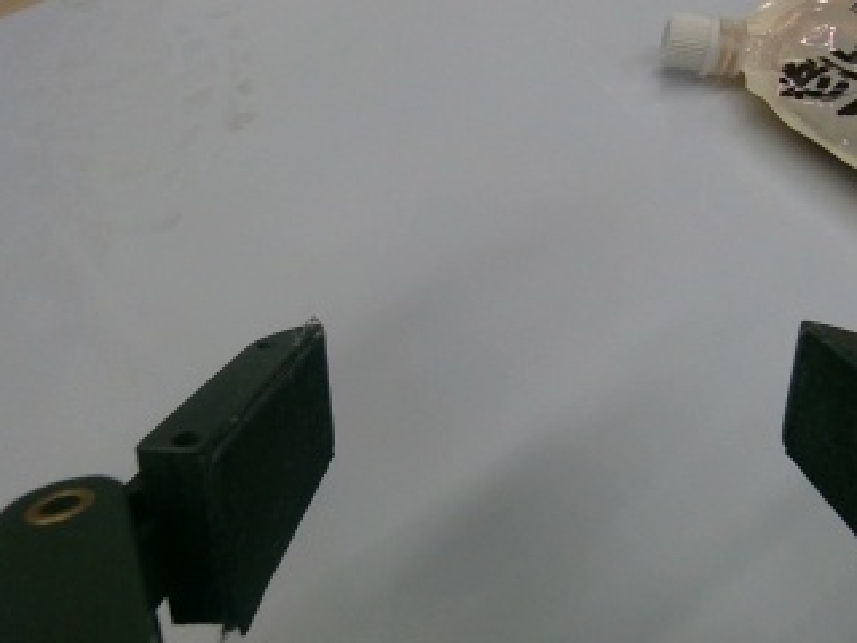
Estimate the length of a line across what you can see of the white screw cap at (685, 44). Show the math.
Real span ≈ 1.9 cm
Edges: (662, 44), (719, 44)
Span in pixels = 719 − 662 = 57 px
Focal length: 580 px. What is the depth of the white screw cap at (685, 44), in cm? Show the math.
Distance from the camera = focal length × real span / span in pixels = 580 × 1.9 / 57 = 19.3 cm
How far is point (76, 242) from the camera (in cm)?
20.9
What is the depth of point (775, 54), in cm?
20.3
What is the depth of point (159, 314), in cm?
18.5
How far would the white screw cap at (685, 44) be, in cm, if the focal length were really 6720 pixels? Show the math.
Distance from the camera = focal length × real span / span in pixels = 6720 × 1.9 / 57 = 224.0 cm
